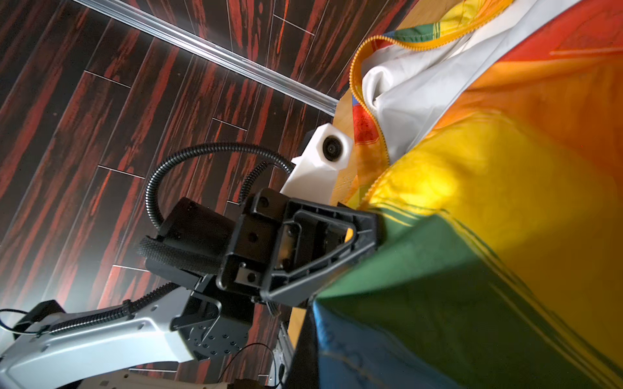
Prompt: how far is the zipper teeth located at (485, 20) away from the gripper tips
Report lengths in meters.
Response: 0.307 m

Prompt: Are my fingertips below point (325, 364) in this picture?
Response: no

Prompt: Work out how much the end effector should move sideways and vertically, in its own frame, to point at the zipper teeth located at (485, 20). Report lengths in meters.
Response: 0.177 m right and 0.135 m up

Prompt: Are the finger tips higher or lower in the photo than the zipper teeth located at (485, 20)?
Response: lower

